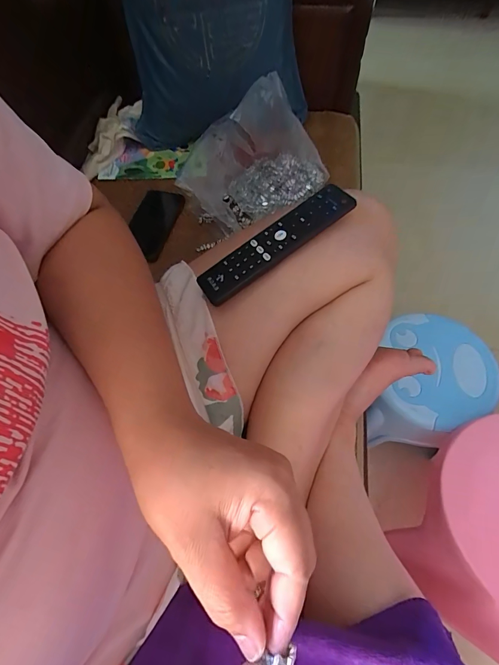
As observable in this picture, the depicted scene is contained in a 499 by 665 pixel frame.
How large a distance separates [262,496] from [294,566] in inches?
1.37

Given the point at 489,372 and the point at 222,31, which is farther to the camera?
the point at 489,372

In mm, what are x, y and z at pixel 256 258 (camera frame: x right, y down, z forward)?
(7, -71, 336)

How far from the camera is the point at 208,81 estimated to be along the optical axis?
0.673 m

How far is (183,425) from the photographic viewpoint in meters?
0.189

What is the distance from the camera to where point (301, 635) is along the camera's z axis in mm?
237

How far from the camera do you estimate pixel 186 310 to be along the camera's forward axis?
36.2 cm

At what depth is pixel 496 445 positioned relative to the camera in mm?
594

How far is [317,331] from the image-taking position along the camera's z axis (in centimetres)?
35.0

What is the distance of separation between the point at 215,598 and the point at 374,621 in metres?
0.182

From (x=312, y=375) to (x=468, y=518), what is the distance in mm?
449

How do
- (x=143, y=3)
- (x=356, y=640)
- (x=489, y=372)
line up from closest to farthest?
(x=356, y=640)
(x=143, y=3)
(x=489, y=372)

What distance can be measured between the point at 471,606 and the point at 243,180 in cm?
78.3

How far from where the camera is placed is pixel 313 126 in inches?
32.53

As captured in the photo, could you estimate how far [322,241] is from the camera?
0.338m

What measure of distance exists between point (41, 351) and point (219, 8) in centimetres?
63.2

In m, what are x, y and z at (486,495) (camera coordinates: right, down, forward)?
(0.388, 0.267, 0.575)

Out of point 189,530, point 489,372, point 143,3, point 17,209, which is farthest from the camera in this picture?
point 489,372

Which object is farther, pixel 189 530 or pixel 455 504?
pixel 455 504

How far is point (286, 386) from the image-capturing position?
361mm

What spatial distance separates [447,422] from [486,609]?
0.289 metres

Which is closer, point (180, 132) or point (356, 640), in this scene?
point (356, 640)

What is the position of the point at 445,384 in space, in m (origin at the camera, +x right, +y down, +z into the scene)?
(0.388, 0.102, 0.695)
